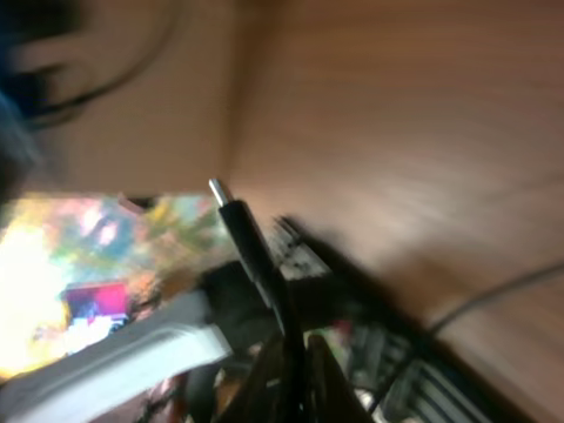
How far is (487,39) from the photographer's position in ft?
0.878

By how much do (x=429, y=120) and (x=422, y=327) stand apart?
0.187 m

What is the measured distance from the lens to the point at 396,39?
13.98 inches

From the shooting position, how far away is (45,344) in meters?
2.621

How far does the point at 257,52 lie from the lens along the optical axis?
68.7 centimetres

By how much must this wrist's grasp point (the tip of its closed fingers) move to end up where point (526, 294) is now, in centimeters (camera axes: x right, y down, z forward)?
(16.3, 2.2, 15.6)

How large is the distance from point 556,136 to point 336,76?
0.275m

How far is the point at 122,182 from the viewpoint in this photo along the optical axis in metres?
0.852

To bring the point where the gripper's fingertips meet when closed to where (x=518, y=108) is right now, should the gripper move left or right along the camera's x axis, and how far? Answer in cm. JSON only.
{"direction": "right", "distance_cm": 15.6}

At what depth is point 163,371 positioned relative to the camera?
37.0 cm

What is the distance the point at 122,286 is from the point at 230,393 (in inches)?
53.71

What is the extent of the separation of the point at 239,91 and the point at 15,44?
0.657m

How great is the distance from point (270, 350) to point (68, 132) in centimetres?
83.8

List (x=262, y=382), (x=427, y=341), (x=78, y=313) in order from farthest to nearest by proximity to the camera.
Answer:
(x=78, y=313), (x=427, y=341), (x=262, y=382)

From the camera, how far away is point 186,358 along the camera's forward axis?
1.214 ft

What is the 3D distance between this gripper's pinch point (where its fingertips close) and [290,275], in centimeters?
42.2

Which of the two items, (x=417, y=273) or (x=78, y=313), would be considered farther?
(x=78, y=313)

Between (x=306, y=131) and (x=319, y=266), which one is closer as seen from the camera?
(x=319, y=266)

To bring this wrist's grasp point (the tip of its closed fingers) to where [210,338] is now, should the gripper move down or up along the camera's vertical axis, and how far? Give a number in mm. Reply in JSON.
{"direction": "down", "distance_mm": 86}

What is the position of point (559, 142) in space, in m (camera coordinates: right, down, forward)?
(0.172, -0.043, 0.226)

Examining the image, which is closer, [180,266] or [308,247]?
[308,247]

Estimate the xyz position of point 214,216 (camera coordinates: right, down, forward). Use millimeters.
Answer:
(-471, 37, 2722)

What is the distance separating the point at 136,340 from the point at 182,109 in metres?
0.592

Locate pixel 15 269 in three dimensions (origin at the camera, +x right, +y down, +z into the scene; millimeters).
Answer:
(-1621, 355, 2401)

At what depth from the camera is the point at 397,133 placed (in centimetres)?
36.2

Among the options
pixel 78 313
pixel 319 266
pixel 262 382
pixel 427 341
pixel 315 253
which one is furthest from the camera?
pixel 78 313

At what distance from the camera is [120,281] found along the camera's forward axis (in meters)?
2.679
